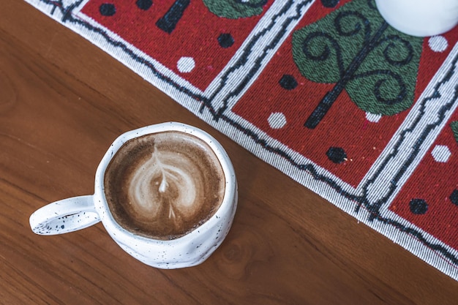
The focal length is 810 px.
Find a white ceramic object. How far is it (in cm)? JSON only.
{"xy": [138, 243], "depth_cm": 47.2}
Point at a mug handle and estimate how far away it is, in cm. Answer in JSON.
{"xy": [64, 216], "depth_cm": 48.2}
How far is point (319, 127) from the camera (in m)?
0.57
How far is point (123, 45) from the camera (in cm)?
59.1
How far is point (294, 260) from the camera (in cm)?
53.8
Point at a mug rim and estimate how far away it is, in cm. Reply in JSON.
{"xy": [152, 130], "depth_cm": 49.8}
